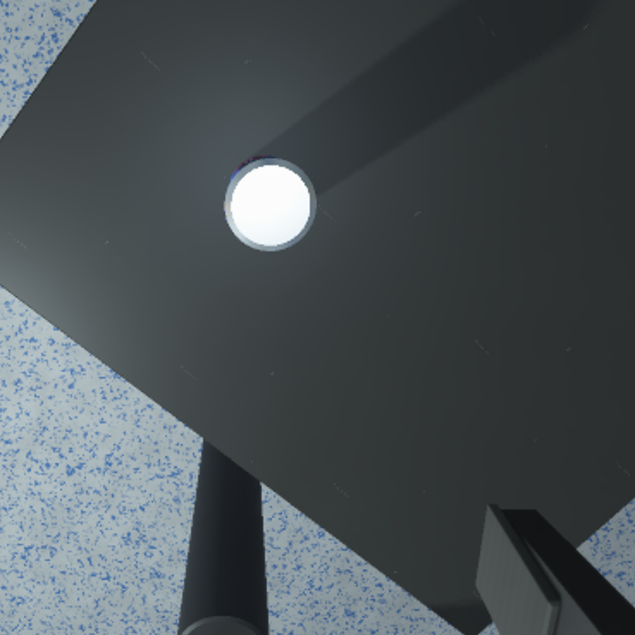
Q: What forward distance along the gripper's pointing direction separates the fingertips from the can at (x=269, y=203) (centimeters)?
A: around 26 cm
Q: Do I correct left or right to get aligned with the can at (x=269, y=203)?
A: right
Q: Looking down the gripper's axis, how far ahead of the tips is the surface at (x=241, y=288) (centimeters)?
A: around 39 cm
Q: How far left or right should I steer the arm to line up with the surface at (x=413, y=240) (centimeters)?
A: right 15 cm
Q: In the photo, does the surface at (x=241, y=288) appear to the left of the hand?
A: no
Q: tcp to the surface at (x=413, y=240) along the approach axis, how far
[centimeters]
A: around 40 cm
